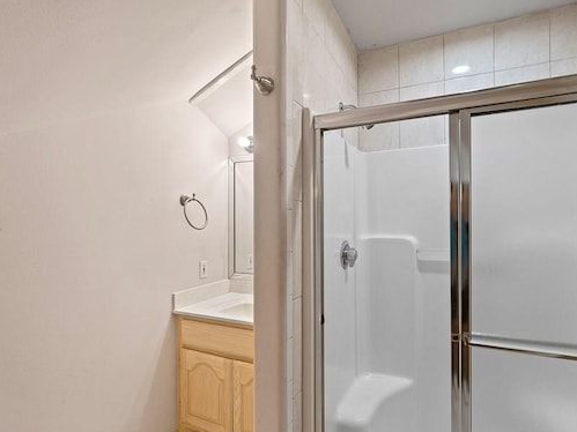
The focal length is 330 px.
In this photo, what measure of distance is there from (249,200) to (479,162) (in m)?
1.65

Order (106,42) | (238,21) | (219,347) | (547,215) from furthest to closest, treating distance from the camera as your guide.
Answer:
1. (219,347)
2. (238,21)
3. (106,42)
4. (547,215)

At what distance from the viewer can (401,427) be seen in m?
1.56

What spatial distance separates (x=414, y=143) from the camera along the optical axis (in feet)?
5.50

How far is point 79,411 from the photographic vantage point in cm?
158

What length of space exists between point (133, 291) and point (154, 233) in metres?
0.34

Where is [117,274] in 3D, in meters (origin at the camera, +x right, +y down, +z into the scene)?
(-0.87, 0.30, 1.77)

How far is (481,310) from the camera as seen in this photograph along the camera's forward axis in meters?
1.06

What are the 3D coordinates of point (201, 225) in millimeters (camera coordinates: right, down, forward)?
(-571, 69, 2278)

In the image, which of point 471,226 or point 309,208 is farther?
point 309,208

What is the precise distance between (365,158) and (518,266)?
0.89 meters

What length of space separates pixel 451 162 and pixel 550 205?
0.34 m

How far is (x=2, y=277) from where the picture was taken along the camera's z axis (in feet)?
4.47

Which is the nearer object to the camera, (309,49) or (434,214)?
(309,49)

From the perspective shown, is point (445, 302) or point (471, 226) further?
point (445, 302)

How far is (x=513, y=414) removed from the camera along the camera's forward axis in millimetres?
1083

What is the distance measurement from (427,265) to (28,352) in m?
1.85

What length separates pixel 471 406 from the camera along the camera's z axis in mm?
1066

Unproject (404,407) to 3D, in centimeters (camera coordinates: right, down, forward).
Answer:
(58, 95, 157)

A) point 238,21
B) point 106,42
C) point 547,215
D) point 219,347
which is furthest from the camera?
point 219,347

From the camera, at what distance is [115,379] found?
1728 mm

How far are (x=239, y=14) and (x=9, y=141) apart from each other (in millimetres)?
1041

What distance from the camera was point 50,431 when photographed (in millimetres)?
1483
